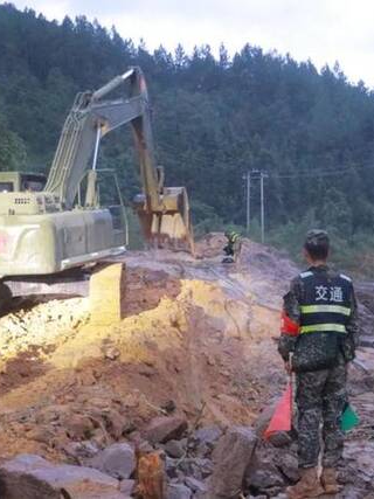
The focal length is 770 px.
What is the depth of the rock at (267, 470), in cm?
555.1
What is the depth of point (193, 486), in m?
5.395
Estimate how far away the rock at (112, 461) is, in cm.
530.9
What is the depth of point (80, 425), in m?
5.906
